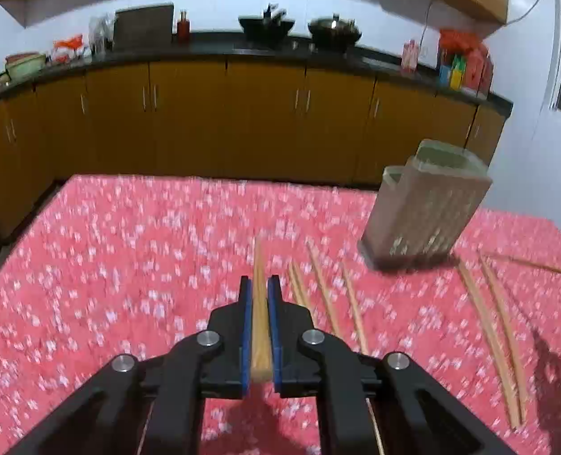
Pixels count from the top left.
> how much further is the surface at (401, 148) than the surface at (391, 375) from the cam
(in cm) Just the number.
143.2
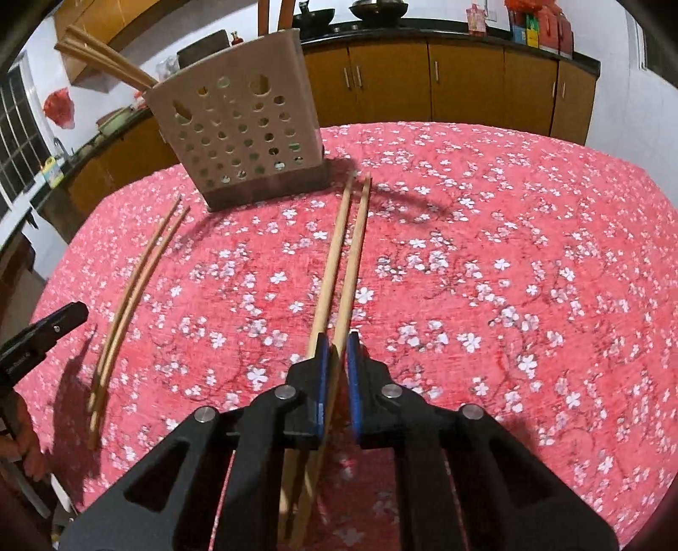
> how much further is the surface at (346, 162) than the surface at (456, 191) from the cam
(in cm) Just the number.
5.3
